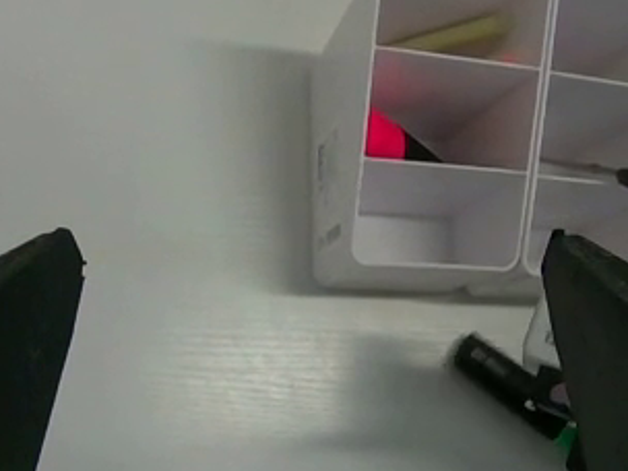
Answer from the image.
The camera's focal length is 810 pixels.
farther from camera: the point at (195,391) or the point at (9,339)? The point at (195,391)
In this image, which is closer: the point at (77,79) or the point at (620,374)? The point at (620,374)
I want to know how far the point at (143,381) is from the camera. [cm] 42.7 cm
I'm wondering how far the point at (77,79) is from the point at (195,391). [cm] 18.4 cm
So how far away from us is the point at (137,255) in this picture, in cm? 44.1 cm
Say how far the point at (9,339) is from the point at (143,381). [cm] 31.2 cm
